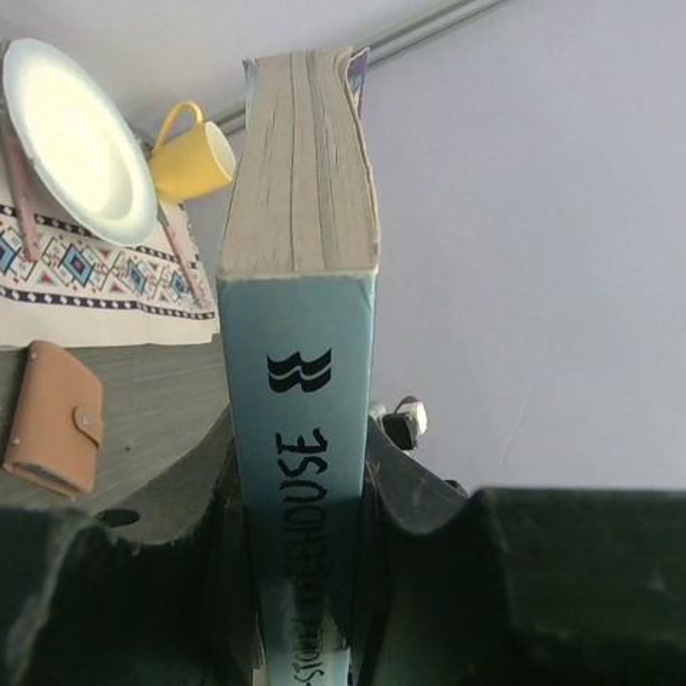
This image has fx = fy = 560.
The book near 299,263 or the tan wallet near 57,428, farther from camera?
tan wallet
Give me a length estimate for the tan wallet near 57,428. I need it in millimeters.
107
